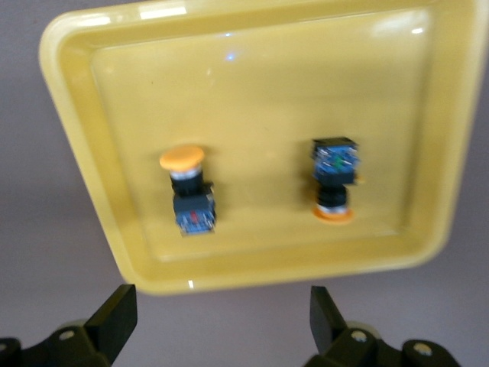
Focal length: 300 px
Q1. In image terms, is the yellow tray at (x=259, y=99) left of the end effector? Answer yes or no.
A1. No

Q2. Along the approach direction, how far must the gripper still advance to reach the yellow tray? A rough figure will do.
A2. 0.11 metres

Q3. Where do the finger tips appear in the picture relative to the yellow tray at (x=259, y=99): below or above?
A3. Below

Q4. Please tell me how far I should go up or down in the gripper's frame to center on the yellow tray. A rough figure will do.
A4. Up by 0.12 metres

